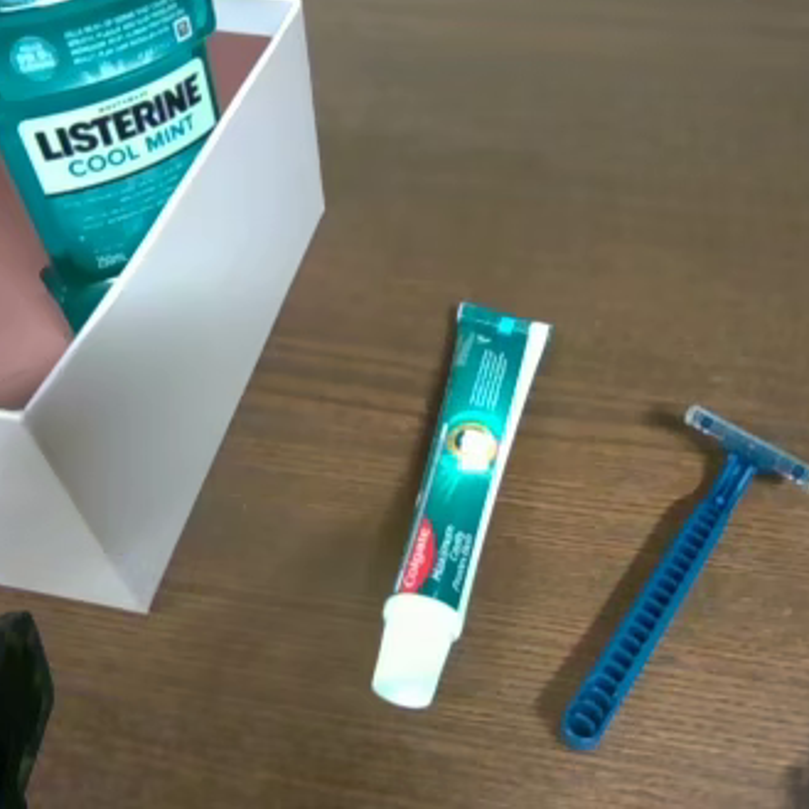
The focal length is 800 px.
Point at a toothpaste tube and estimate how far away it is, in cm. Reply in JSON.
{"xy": [500, 343], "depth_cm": 28.3}
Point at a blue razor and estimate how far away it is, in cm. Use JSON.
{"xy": [758, 456], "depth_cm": 25.2}
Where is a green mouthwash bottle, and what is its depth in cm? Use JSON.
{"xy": [62, 8], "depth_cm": 20.5}
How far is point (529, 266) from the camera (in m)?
0.33
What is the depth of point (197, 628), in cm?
22.5
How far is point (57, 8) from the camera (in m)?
0.20
